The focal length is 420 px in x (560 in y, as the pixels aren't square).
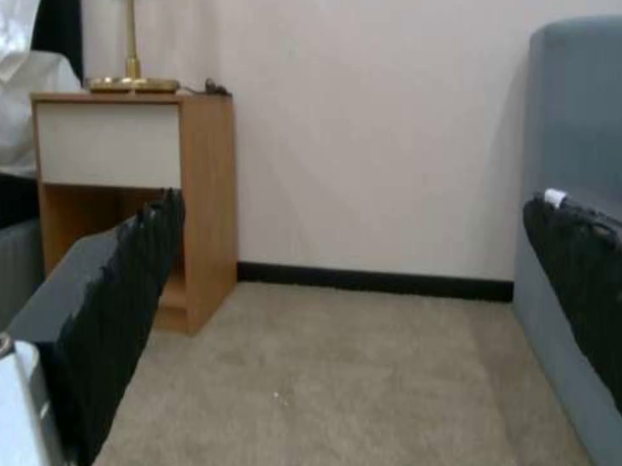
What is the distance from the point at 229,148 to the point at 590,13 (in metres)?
1.003

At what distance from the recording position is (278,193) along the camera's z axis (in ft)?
4.146

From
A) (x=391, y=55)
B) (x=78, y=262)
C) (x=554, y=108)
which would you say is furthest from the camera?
(x=391, y=55)

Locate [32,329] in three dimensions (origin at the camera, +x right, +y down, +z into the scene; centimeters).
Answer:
(-5.0, 1.3, 7.5)

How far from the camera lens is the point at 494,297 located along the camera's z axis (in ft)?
3.907

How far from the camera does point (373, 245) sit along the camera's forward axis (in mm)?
1236

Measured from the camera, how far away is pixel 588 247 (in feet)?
0.306

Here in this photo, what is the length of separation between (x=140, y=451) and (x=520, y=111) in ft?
3.527

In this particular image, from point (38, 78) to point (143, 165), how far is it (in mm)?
436

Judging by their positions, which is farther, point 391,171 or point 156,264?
point 391,171

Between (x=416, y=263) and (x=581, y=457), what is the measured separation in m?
0.593

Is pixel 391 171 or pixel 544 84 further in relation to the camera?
pixel 391 171

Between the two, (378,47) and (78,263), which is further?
(378,47)

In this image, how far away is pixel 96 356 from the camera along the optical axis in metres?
0.083

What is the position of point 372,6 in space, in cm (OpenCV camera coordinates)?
(17.1, -47.5, 113.7)

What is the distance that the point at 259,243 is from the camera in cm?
129.6

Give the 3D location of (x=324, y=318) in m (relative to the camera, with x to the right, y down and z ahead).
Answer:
(0.035, 0.169, 1.108)

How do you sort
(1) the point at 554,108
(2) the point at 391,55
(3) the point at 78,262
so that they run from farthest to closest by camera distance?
(2) the point at 391,55 > (1) the point at 554,108 > (3) the point at 78,262

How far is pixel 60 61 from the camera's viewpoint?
122.2cm

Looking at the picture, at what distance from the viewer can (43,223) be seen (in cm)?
102.9

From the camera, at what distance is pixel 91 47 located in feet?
4.240

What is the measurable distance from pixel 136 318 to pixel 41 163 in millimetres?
1104

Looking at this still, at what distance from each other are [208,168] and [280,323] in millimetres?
355
